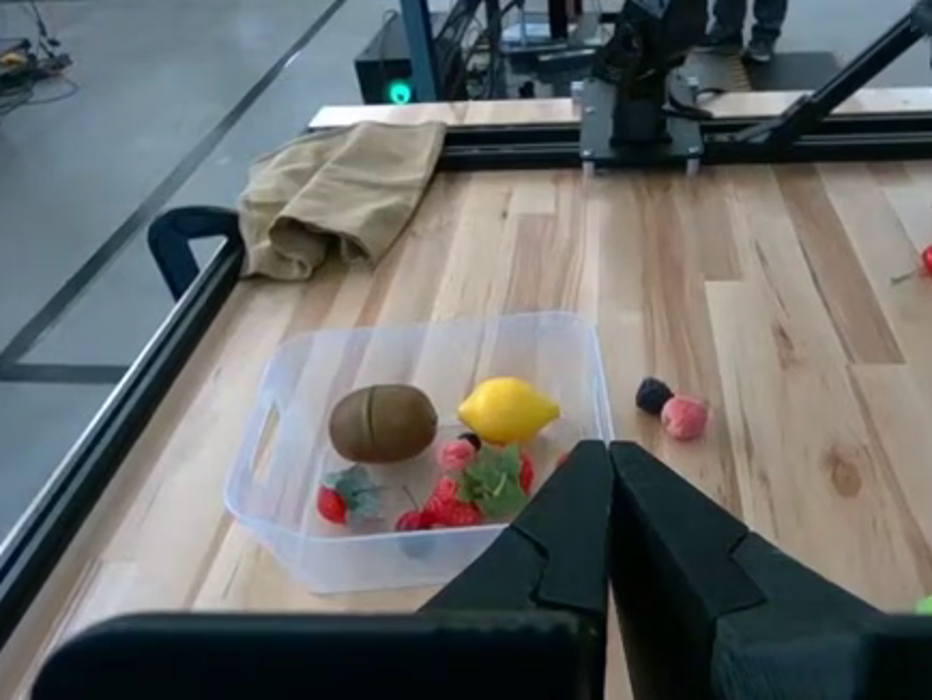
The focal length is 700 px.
Query: Along the approach axis only, how far from the fingertips to the kiwi? In centimetres, please. Digits only.
Result: 29.3
Query: After a 15 cm push forward along its pointing axis, is the end effector still shy of the yellow lemon?
Result: yes
Query: lateral delta fingertips to the kiwi
In centimetres, please. Digits only. Count right as positive.
Result: -11.5
Query: Is the small red berry at pixel (327, 503) less than 70 cm from where the fingers end?
Result: yes
Query: State the lateral offset of the yellow lemon with respect to the gripper tips. In centimetres, please. Digits only. Use signs: + is right.
Result: -3.9
